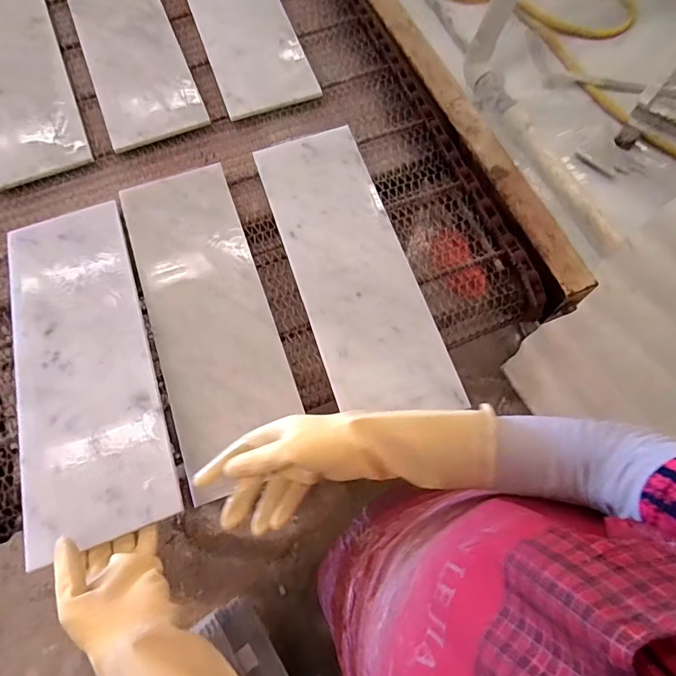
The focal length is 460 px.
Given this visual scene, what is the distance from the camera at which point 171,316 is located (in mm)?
617

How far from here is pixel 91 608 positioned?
38.3 cm

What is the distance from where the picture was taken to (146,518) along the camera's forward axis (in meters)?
0.47

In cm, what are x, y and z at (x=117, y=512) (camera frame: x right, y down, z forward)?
(-22.8, 18.0, 47.3)

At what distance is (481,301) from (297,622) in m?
1.04

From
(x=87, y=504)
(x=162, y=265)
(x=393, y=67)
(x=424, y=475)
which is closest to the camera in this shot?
(x=424, y=475)

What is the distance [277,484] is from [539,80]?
2.46 meters

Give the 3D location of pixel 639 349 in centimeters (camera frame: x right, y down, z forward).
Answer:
(89.2, 3.5, 135.1)

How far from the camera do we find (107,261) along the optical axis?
63.2cm

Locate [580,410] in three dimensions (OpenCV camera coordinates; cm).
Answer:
(67.0, 20.2, 126.3)

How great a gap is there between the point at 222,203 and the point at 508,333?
49.25 inches

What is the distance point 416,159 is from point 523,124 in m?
1.31

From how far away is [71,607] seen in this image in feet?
1.25

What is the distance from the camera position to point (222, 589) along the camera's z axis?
1237 millimetres

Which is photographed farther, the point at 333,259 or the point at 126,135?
the point at 126,135

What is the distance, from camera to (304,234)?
0.66m

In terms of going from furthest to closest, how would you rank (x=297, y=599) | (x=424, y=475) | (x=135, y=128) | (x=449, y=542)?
(x=297, y=599), (x=135, y=128), (x=424, y=475), (x=449, y=542)

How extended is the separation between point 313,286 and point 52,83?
60.6 centimetres

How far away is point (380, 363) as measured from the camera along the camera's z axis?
0.59 metres

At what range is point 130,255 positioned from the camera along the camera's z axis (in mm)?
653

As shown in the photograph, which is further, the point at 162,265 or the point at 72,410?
the point at 162,265

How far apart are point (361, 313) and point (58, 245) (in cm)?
44.5

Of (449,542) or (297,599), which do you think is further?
(297,599)
